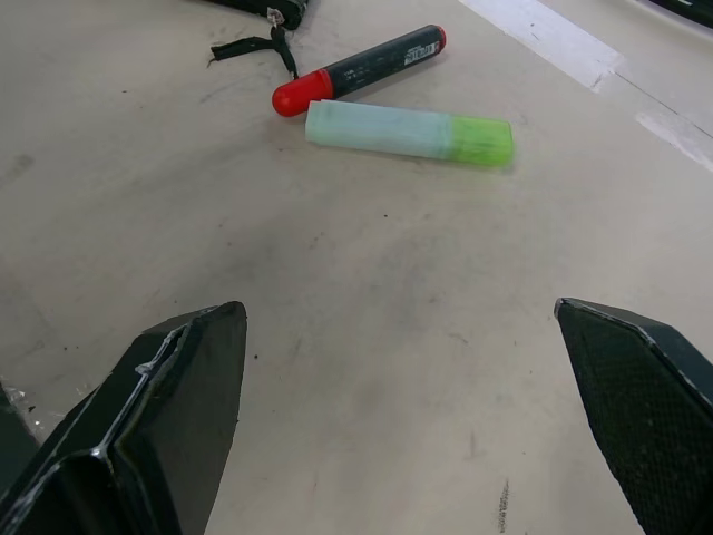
1. What's the camera's distance to the point at (x=506, y=297) (cm)?
19.1
2. Looking at this photo, what's the depth of the point at (x=531, y=271) (cm)?
19.8
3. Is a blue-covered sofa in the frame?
No
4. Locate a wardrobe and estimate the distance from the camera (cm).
Not visible
